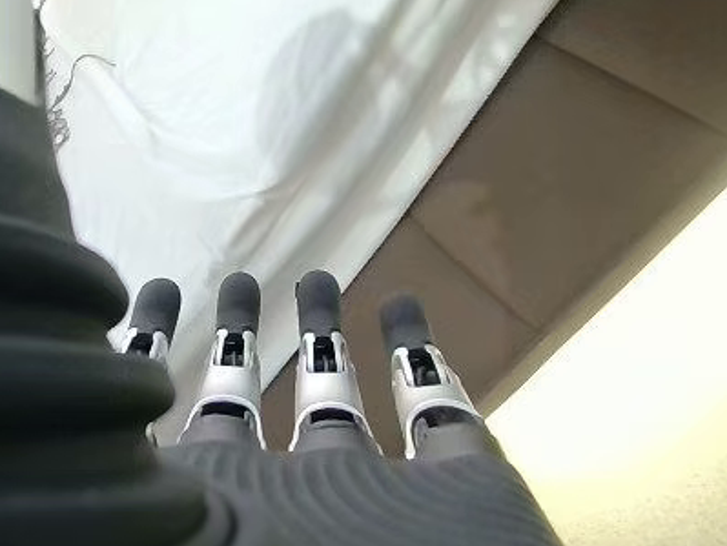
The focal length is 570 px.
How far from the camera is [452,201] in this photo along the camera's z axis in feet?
1.904

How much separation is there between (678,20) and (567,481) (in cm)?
45.4

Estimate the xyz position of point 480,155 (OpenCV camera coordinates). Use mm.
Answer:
(106, -112, 566)

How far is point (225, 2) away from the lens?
1.955ft

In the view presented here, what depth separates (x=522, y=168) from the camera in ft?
1.790

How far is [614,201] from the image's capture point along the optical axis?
506mm

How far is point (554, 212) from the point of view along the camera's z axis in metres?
0.529

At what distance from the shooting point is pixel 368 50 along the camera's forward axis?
48.7 cm

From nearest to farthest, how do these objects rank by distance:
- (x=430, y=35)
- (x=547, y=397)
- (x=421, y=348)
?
(x=421, y=348), (x=430, y=35), (x=547, y=397)

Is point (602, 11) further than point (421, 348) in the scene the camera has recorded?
Yes

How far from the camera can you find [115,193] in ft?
2.212

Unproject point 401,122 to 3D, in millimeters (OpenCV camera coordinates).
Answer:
(36, -142, 546)

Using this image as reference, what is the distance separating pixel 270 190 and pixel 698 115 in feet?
1.090

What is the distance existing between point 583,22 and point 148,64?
19.43 inches

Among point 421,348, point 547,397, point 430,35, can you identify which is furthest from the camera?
point 547,397

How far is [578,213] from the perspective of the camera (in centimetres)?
51.9

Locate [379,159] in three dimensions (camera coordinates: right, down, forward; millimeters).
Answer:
(16, -111, 561)

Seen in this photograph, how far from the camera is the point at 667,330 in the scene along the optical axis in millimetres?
657

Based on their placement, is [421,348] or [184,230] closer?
[421,348]

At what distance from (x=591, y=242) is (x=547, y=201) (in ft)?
0.155

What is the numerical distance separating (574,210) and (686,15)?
0.163m

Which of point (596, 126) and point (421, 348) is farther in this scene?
point (596, 126)

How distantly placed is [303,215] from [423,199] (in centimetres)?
12.4
